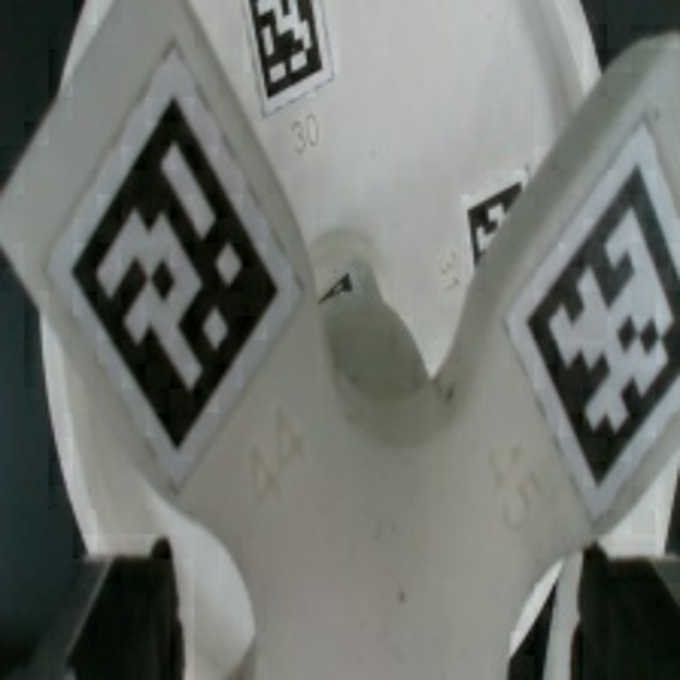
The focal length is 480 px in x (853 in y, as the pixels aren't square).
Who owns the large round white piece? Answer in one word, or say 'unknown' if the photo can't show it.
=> Unknown
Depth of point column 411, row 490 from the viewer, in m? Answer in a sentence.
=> The camera is 0.063 m from point column 411, row 490.
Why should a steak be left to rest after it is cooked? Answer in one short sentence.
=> Resting helps the meat hold on to its juices when it is cut.
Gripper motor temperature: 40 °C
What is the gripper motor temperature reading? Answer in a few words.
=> It reads 40 °C.
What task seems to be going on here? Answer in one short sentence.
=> The robot seems to be handling or assembling white parts that carry printed markers.
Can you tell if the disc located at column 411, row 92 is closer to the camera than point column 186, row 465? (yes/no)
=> No
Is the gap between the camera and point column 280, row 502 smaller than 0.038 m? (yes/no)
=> No
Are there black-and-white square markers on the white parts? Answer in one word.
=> Yes
